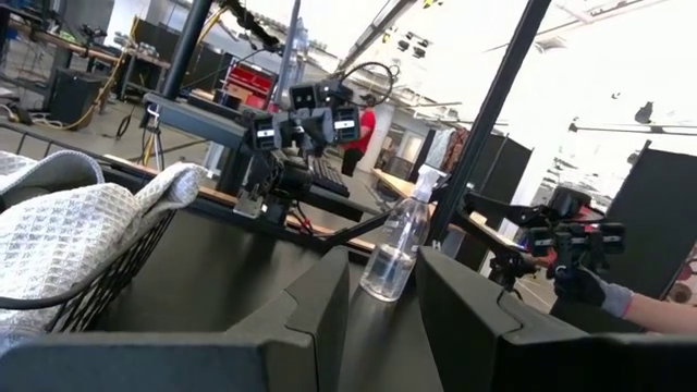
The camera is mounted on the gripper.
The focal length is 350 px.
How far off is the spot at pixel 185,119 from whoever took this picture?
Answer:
1.03 metres
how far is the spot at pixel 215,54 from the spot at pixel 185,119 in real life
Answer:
4.78 metres
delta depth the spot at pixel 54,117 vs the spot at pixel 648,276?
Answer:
1.81 metres
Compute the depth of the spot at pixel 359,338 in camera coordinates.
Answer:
0.50 metres
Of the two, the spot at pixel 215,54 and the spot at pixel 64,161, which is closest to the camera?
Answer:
the spot at pixel 64,161
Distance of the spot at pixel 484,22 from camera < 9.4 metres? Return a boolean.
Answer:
true
